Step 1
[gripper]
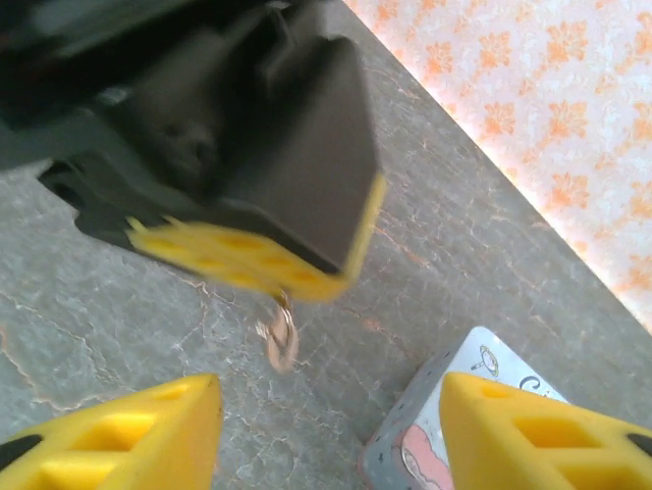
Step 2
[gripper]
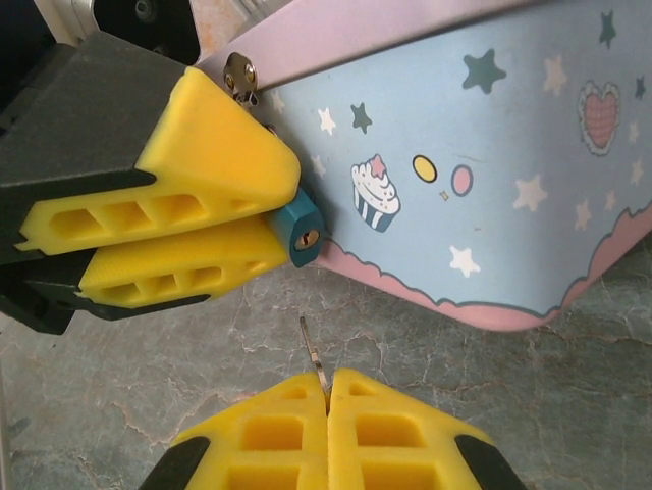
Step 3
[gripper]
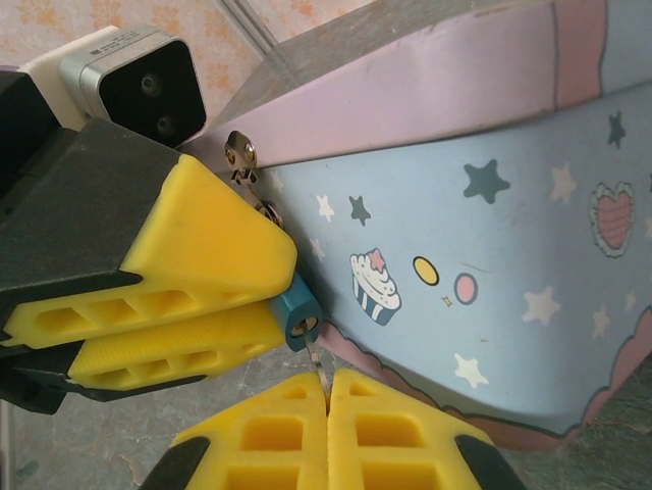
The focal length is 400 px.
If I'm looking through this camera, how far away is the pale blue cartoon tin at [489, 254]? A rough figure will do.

65 mm.

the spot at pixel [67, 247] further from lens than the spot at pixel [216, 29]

No.

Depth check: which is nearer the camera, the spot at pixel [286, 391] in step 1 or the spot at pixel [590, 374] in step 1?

The spot at pixel [286, 391] in step 1.

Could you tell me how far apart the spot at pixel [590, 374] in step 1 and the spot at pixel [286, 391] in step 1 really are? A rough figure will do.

335 mm.

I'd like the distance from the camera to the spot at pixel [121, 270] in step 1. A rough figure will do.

310 mm.

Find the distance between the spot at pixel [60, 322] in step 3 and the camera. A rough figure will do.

91 mm.

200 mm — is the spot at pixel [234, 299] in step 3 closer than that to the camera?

Yes.

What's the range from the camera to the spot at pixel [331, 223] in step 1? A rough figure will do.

83 mm.

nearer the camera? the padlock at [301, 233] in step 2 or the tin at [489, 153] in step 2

The tin.

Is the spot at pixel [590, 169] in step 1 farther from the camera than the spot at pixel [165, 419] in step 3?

Yes.

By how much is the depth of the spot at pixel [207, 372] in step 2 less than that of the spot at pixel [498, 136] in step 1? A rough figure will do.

335 mm.

